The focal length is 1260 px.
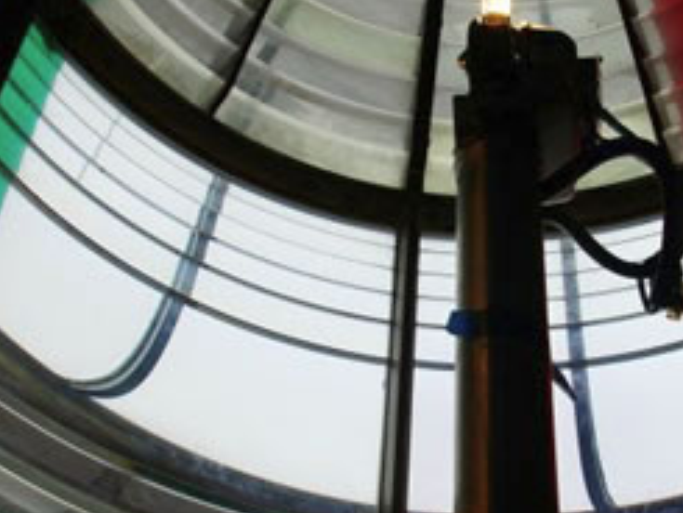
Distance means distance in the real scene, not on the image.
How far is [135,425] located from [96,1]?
6.11 ft

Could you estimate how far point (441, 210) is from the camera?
5562mm

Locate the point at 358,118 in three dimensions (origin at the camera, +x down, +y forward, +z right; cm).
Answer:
(-63, 577, 8)

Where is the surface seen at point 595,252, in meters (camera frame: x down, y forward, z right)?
(-0.01, 3.32, 0.68)

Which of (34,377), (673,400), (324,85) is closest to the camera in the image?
(34,377)

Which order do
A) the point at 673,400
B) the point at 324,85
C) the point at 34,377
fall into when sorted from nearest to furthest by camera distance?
the point at 34,377
the point at 673,400
the point at 324,85

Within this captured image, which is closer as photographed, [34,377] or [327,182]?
[34,377]

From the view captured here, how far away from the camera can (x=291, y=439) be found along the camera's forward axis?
4501 millimetres

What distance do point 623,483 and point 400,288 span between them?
1.30 meters

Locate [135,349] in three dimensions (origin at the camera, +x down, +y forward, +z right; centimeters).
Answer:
(33, 443, -71)

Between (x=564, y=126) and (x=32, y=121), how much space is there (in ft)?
7.12

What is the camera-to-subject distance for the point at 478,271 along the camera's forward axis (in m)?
3.12

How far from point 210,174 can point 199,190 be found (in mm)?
141

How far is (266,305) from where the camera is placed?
498cm

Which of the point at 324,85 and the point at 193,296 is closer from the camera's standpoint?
the point at 193,296

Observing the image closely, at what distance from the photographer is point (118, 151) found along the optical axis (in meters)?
5.04

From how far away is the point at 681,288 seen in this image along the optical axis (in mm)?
3186

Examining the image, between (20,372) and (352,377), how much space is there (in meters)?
1.40

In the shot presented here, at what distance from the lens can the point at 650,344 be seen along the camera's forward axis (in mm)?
5042

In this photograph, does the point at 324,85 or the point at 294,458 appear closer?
the point at 294,458

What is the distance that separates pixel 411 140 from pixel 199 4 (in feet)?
3.66

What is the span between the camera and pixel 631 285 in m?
5.26

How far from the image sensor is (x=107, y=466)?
398 centimetres
